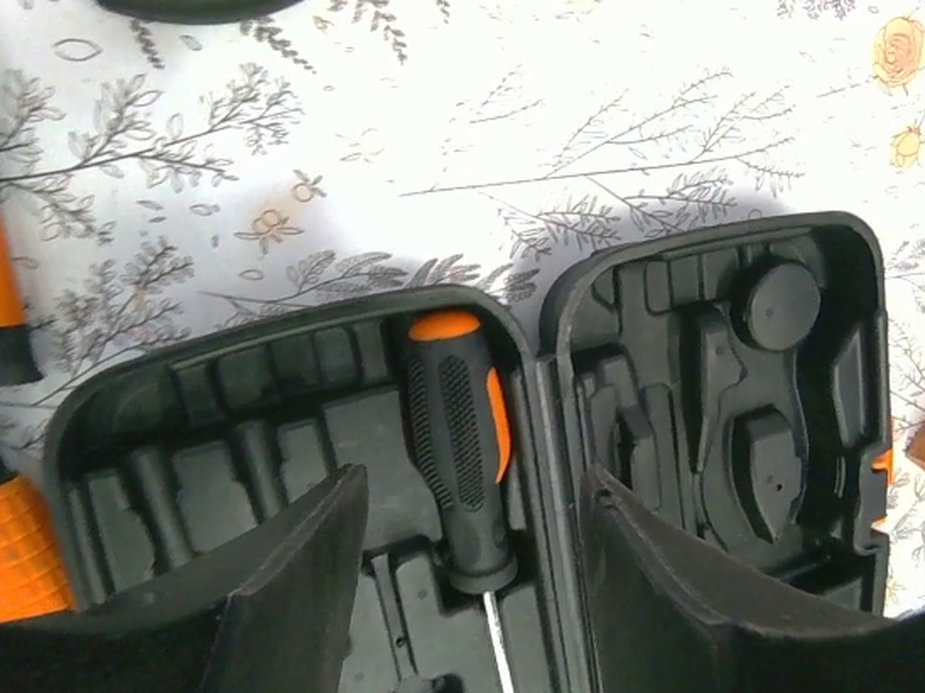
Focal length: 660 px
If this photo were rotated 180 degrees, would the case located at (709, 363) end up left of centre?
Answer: yes
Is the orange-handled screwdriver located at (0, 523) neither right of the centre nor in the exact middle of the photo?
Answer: yes
